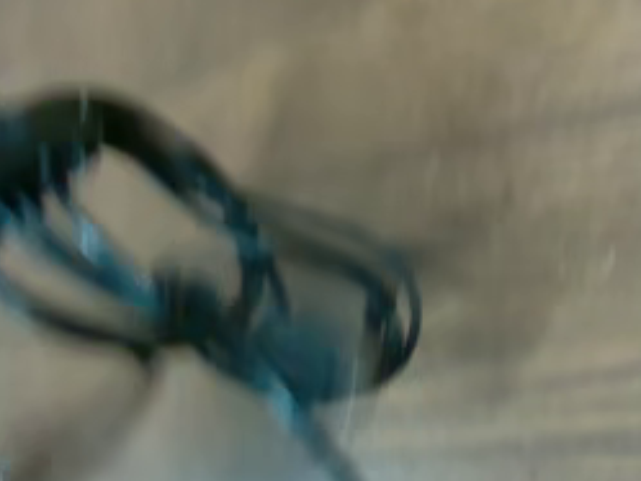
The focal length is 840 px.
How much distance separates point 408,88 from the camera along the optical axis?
381mm

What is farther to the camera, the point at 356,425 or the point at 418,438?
the point at 356,425

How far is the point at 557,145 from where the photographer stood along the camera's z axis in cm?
31.5

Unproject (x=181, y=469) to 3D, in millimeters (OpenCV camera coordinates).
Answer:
(-94, 156, 588)

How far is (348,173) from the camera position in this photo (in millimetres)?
420

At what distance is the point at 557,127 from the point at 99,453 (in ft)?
1.726

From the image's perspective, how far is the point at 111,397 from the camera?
2.227 ft

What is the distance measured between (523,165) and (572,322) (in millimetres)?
65

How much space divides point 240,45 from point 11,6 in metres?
0.450

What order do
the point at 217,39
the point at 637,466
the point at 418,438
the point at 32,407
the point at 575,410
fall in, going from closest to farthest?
1. the point at 637,466
2. the point at 575,410
3. the point at 418,438
4. the point at 217,39
5. the point at 32,407

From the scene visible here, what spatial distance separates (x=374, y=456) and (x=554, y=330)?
13.4cm

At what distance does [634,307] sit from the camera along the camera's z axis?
0.962 feet

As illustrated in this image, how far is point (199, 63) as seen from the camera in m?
0.539

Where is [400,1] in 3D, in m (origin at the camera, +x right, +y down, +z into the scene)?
(0.038, -0.112, 0.383)

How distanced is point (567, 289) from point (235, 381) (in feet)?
0.855

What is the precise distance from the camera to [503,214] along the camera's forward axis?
34.0cm

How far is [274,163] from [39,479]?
0.512 metres

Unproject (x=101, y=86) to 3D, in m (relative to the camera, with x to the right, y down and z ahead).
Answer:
(-0.173, -0.124, 0.670)

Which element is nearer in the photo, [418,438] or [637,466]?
[637,466]

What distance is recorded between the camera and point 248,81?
49.1cm

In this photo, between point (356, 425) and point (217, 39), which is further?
point (217, 39)

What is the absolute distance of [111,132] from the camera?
0.266 metres

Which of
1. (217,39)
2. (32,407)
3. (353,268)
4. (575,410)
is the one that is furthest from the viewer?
(32,407)
